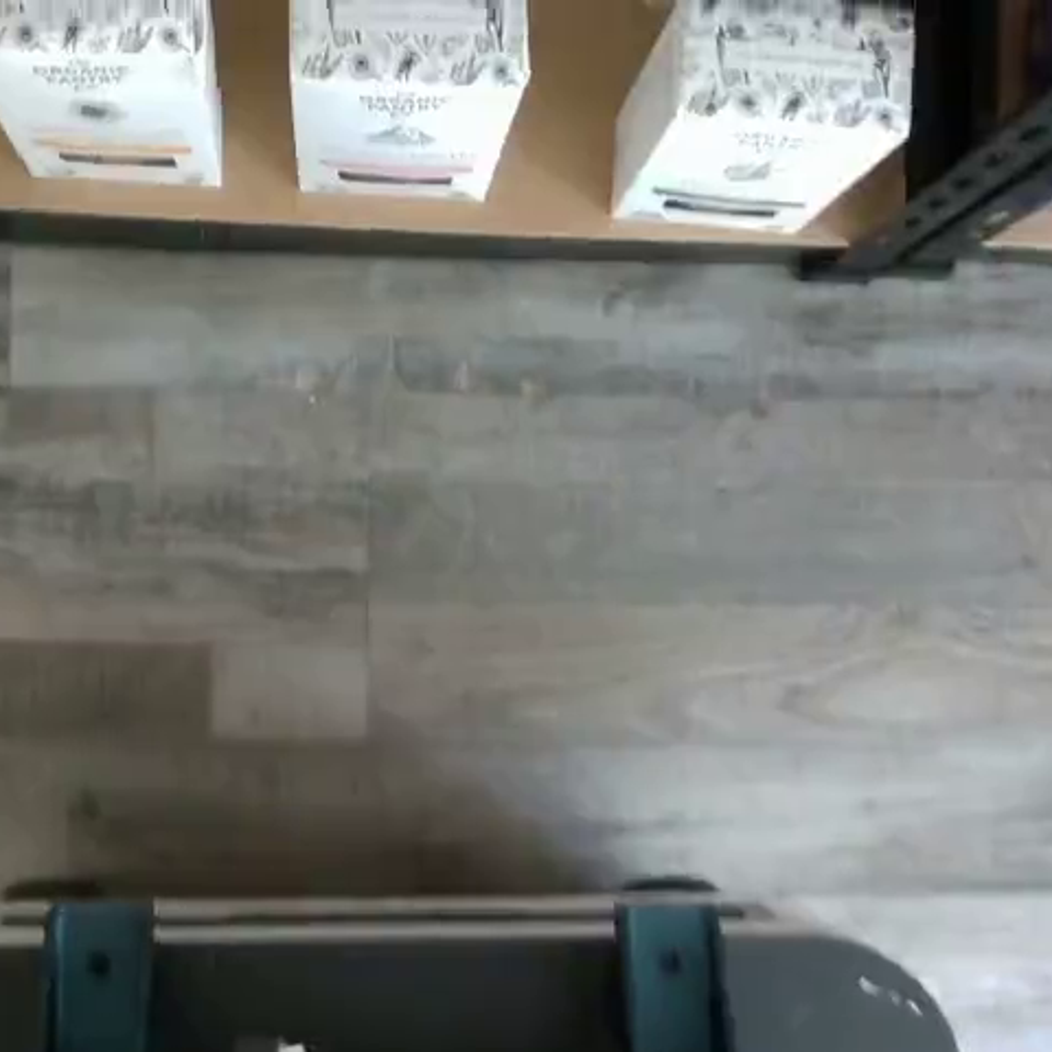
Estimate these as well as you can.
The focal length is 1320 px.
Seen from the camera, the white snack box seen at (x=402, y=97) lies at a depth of 68.9 cm.
